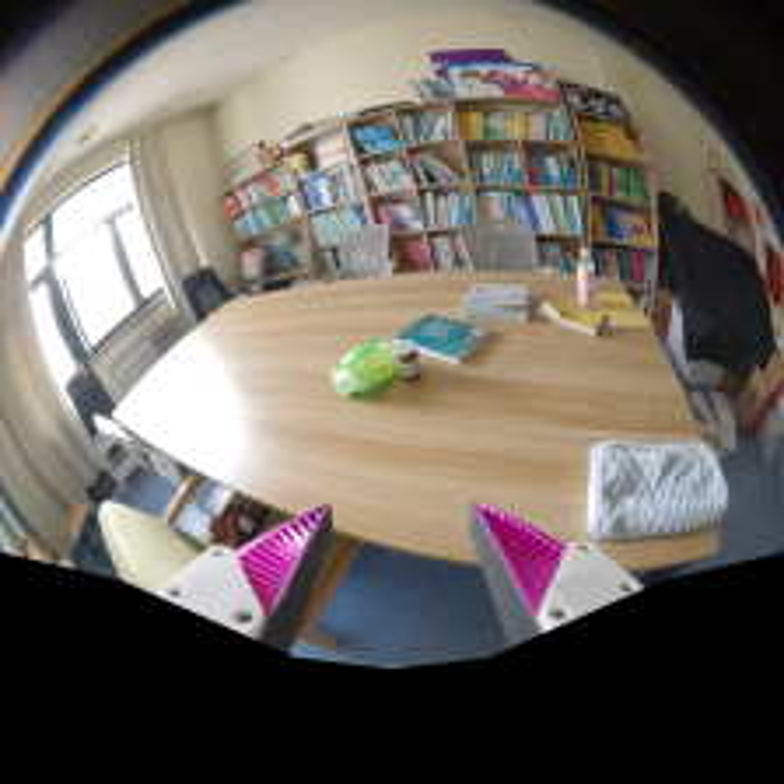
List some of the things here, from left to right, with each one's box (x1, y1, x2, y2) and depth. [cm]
- wooden bookshelf: [220, 161, 312, 287]; 248.9 cm
- green plastic bag: [329, 340, 399, 396]; 75.7 cm
- gray chair: [332, 224, 392, 280]; 222.6 cm
- teal book: [396, 315, 490, 364]; 88.4 cm
- small brown bottle: [396, 340, 420, 382]; 72.5 cm
- gray chair: [458, 217, 539, 273]; 153.1 cm
- yellow book: [539, 298, 606, 336]; 82.3 cm
- white bottle: [578, 248, 595, 308]; 79.9 cm
- yellow book: [595, 290, 654, 332]; 81.9 cm

